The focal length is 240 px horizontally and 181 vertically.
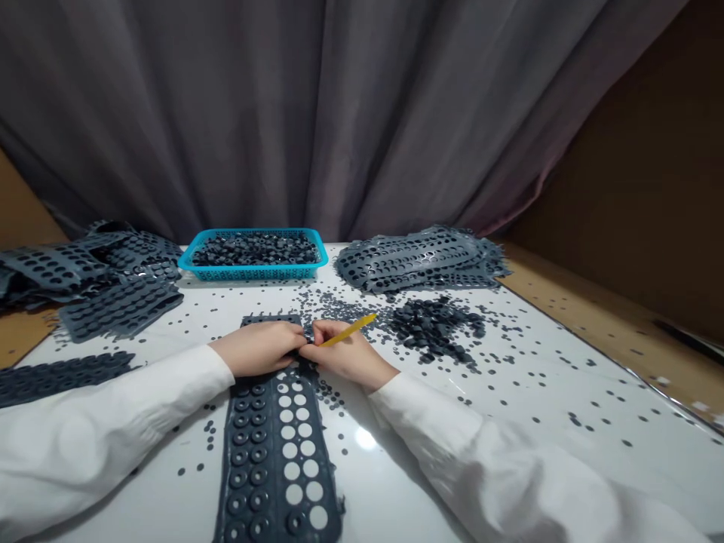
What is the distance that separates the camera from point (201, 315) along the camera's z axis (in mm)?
334

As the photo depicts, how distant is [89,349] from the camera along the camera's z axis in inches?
9.43

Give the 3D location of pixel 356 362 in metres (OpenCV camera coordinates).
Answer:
(-0.008, 0.126, 0.255)

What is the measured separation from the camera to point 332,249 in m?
0.60

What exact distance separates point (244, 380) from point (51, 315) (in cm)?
35.2

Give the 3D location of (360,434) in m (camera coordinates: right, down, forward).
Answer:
(-0.004, 0.224, 0.259)

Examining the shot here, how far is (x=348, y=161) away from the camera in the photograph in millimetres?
459

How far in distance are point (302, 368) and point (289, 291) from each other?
0.18 m

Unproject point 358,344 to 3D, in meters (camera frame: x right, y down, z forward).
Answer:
(-0.006, 0.108, 0.272)

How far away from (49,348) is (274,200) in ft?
1.64

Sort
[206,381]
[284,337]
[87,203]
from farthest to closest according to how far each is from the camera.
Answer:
1. [87,203]
2. [284,337]
3. [206,381]

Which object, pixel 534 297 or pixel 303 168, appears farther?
pixel 534 297

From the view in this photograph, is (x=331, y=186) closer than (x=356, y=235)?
Yes

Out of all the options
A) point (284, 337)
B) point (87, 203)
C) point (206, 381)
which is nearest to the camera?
point (206, 381)

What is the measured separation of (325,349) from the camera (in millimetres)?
267

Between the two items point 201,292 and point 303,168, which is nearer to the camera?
point 201,292

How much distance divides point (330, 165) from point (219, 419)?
0.54 metres

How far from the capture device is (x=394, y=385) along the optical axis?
0.789 feet

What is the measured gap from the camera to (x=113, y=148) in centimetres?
30.7

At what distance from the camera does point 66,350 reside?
230 millimetres

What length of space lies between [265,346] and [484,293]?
448 millimetres

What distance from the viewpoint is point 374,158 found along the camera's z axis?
0.51 metres

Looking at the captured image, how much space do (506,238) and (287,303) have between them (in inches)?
26.92
